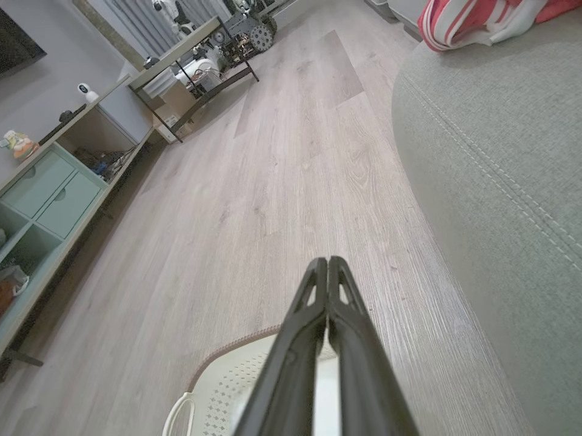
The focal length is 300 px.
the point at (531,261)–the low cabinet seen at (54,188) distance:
191.1 centimetres
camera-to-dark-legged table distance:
204.4 centimetres
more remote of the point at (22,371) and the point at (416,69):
The point at (22,371)
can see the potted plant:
N
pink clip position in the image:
Can't see any pink clip
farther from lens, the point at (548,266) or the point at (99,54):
The point at (99,54)
